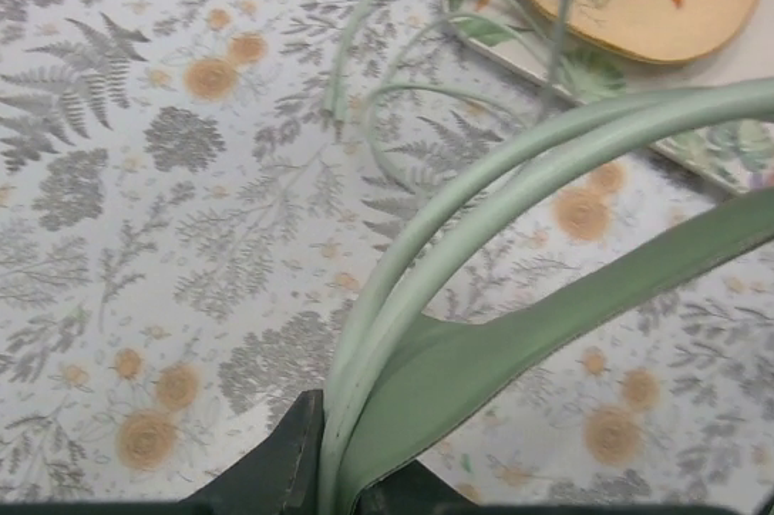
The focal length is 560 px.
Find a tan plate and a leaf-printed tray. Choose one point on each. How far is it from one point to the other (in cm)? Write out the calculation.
Tan plate: at (642, 27), depth ≈ 45.8 cm
Leaf-printed tray: at (743, 155), depth ≈ 44.8 cm
Offset in the image plane ≈ 13.4 cm
Depth offset = 45.8 − 44.8 = 1.0 cm
Straight-line distance = √(offset in the image plane² + depth offset²) = √(13.4² + 1.0²) = 13.4 cm
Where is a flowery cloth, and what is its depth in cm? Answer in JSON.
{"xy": [145, 234], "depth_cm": 41.4}
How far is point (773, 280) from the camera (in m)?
0.432
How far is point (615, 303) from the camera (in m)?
0.092
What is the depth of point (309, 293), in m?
0.410
